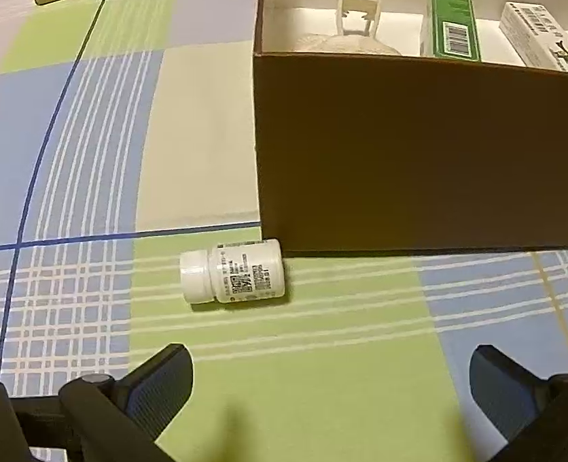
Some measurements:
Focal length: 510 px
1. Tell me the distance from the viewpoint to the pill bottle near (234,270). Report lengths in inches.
Estimated at 9.0 inches.
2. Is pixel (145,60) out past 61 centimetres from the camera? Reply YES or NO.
NO
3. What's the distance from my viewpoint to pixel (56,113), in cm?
It's 32.9 centimetres away.
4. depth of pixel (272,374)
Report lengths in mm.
The camera is 224 millimetres from pixel (272,374).
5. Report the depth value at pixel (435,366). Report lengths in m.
Maybe 0.223 metres.
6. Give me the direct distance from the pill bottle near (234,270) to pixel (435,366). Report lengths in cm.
Somewhere around 10.3 centimetres.
